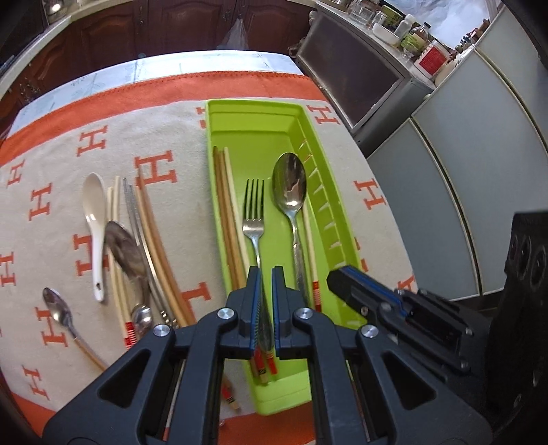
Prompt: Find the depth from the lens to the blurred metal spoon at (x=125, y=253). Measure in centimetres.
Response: ~14.5 centimetres

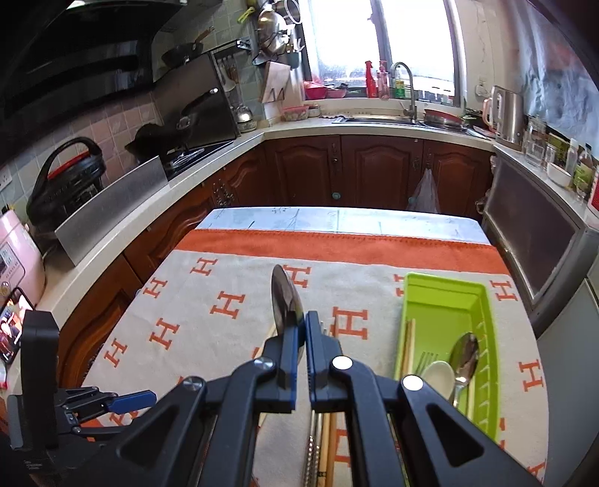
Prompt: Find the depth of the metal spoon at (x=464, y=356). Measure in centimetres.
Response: ~18.3 centimetres

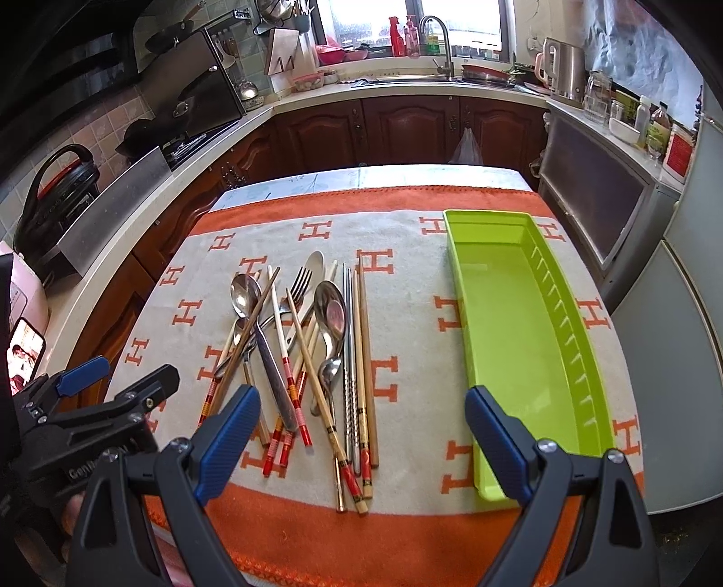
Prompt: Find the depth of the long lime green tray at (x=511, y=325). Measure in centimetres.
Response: ~25.2 centimetres

